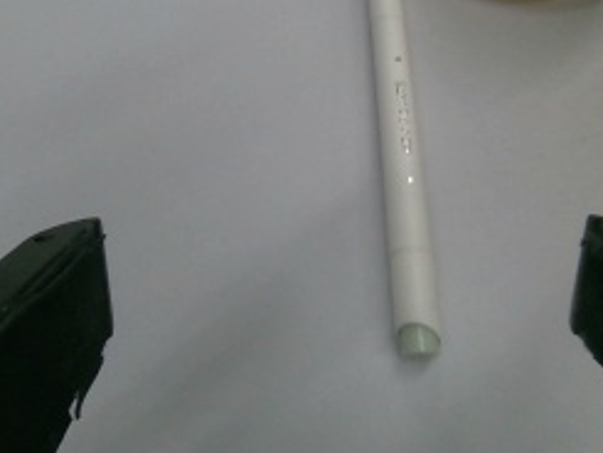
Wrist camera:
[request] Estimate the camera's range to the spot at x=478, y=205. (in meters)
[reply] 0.176
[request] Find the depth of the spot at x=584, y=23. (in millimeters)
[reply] 216
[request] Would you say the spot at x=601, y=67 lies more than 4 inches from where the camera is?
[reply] yes
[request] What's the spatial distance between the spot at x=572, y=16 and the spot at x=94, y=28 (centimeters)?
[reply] 18.9
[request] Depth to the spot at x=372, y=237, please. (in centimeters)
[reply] 16.8
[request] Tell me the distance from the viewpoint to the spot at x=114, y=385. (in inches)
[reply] 5.6
